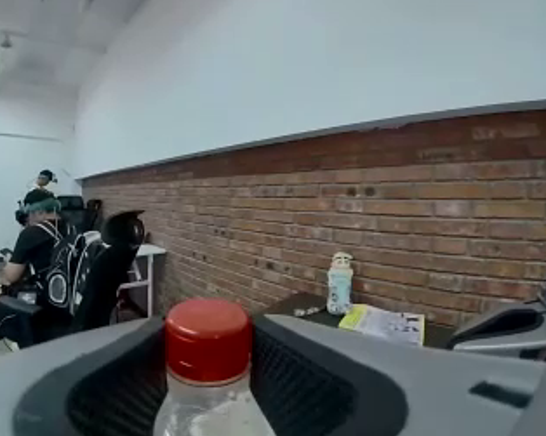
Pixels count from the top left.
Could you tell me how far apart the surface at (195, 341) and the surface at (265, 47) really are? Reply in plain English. ~4.3 feet
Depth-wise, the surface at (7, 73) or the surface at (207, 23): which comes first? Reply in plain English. The surface at (207, 23) is in front.
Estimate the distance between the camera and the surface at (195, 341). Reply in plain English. 0.3 feet from the camera.
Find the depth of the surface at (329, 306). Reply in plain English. Approximately 3.3 feet.
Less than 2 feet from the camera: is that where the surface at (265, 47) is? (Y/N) N
